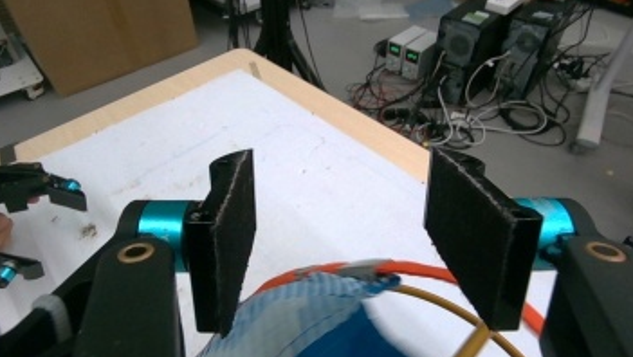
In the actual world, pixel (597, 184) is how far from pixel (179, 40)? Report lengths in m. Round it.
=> 2.0
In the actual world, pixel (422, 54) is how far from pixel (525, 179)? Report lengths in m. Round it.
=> 0.7
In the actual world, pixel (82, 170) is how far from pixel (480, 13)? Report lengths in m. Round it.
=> 1.5
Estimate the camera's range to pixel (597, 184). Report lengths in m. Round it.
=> 1.4
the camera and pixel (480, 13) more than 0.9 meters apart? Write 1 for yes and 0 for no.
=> 1
